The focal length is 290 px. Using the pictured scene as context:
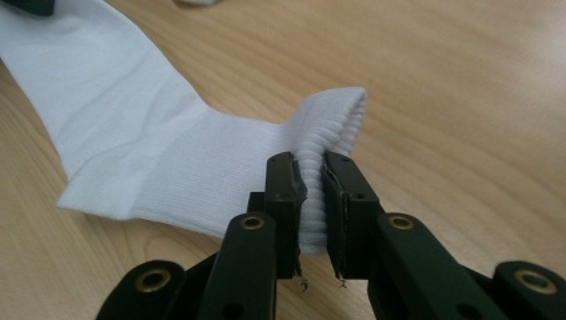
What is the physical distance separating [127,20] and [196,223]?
0.574 ft

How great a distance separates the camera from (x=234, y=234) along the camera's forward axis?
6.6 centimetres

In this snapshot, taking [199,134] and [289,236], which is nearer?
[289,236]

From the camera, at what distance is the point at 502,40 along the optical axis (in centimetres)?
17.3

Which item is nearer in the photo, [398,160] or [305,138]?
[305,138]

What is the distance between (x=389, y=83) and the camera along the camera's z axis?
0.167 m

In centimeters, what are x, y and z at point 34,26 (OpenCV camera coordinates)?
(-18.0, -9.7, 20.9)

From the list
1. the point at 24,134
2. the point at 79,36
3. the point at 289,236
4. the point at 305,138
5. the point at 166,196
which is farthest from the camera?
the point at 79,36

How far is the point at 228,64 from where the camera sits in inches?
7.56

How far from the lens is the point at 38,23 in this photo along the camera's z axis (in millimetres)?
210

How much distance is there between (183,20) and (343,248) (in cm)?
21.9

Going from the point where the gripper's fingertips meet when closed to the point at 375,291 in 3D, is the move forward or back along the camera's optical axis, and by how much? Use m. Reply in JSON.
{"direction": "back", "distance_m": 0.041}

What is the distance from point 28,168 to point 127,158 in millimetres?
66

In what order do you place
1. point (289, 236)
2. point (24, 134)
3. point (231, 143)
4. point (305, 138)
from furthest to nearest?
point (24, 134) → point (231, 143) → point (305, 138) → point (289, 236)

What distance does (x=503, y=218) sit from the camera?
12.2 cm

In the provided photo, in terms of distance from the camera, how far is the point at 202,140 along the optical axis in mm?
161

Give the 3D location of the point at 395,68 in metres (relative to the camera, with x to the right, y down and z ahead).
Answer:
(0.067, -0.054, 0.172)

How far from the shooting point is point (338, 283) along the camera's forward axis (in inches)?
4.66

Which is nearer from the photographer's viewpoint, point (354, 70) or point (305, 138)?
point (305, 138)

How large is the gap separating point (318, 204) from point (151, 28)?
210mm

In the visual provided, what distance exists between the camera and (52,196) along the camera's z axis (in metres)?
0.159

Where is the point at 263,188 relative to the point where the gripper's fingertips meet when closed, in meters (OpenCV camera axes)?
(-0.017, 0.007, 0.021)

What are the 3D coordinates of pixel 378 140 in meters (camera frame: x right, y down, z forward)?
(0.049, -0.010, 0.149)

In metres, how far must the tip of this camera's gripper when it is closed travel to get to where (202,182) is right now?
0.054

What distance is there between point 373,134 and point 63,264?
0.166 metres

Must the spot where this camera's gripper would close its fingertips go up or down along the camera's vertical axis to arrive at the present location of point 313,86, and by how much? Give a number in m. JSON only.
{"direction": "up", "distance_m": 0.051}

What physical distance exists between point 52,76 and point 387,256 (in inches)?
9.48
